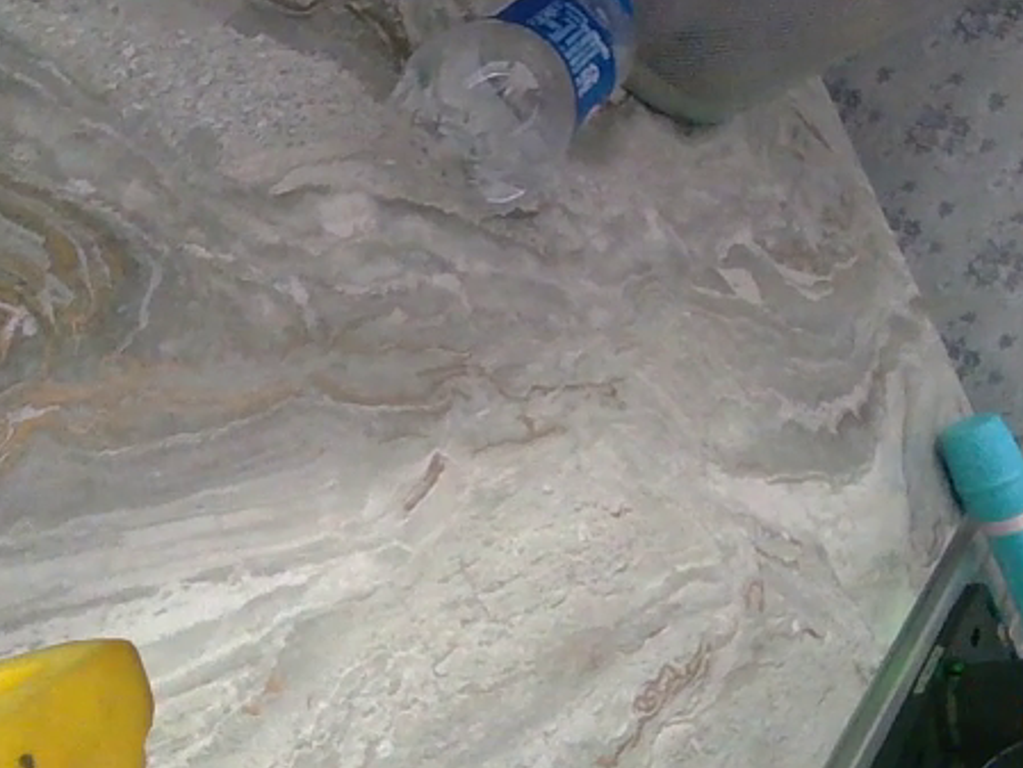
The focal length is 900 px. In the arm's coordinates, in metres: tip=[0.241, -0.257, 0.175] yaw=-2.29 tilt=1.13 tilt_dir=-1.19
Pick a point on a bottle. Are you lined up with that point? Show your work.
Bottle: at (506, 85)
Spot straight below the gripper: (77, 757)
Offset right in the image ~ 0.075 m
Offset up in the image ~ 0.220 m
Image right, in the arm's axes = (cos(yaw), sin(yaw)) = (cos(-2.29), sin(-2.29)) = (-0.659, -0.752)
Image up, in the arm's axes = (-sin(yaw), cos(yaw)) = (0.752, -0.659)
Move = offset right * image right + offset up * image up = 0.075 * (-0.659, -0.752) + 0.220 * (0.752, -0.659) = (0.116, -0.201) m
New position = tip + move = (0.241, -0.257) + (0.116, -0.201) = (0.357, -0.458) m
Length of the move = sqrt(0.116**2 + (-0.201)**2) = 0.232 m
Lined up (within 0.02 m)? 0.232 >= 0.02, so no
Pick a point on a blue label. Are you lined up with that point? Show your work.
Blue label: at (547, 12)
Spot straight below the gripper: (77, 757)
Offset right in the image ~ 0.078 m
Offset up in the image ~ 0.245 m
Image right, in the arm's axes = (cos(yaw), sin(yaw)) = (cos(-2.29), sin(-2.29)) = (-0.659, -0.752)
Image up, in the arm's axes = (-sin(yaw), cos(yaw)) = (0.752, -0.659)
Move = offset right * image right + offset up * image up = 0.078 * (-0.659, -0.752) + 0.245 * (0.752, -0.659) = (0.133, -0.220) m
New position = tip + move = (0.241, -0.257) + (0.133, -0.220) = (0.374, -0.477) m
Length of the move = sqrt(0.133**2 + (-0.220)**2) = 0.257 m
Lined up (within 0.02 m)? 0.257 >= 0.02, so no
